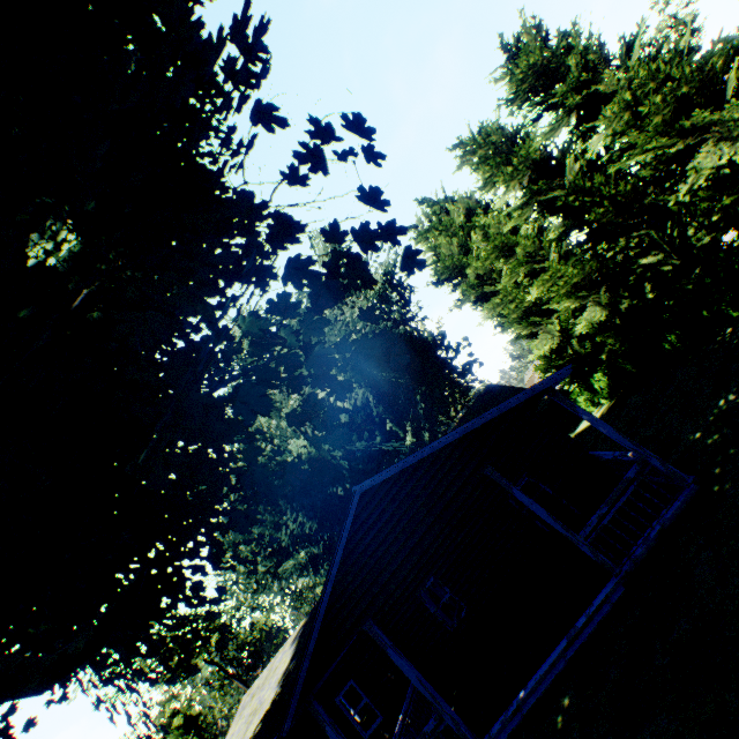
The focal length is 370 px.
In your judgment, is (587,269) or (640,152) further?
(587,269)

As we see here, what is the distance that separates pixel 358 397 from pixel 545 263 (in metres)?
14.9

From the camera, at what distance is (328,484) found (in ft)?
74.7

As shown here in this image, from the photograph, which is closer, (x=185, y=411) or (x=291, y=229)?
(x=185, y=411)

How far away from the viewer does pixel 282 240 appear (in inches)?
177

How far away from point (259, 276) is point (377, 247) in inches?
64.5

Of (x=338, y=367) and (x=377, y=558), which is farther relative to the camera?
(x=377, y=558)

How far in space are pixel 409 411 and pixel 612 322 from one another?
1374 cm

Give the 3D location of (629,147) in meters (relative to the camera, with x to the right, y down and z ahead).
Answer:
(8.97, -7.66, 12.73)

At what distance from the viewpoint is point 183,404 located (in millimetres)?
3951

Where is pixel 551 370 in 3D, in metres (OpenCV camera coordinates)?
(12.31, 0.04, 25.02)

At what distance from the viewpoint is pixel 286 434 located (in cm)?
2561

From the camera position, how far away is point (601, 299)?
64.4 ft

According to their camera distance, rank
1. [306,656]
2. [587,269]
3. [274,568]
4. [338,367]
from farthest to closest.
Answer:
[274,568], [587,269], [306,656], [338,367]

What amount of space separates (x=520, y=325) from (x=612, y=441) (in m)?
11.2

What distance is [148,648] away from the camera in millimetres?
5984

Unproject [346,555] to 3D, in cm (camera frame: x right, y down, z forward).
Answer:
(-60, 498, 988)

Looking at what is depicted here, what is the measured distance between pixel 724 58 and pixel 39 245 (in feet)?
55.2

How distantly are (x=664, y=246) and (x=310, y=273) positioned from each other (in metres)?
14.8

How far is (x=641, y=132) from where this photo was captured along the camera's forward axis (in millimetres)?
11789

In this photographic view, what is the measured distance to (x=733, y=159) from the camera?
11211mm

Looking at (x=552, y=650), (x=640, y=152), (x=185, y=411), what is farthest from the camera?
(x=640, y=152)

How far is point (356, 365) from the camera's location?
208 inches
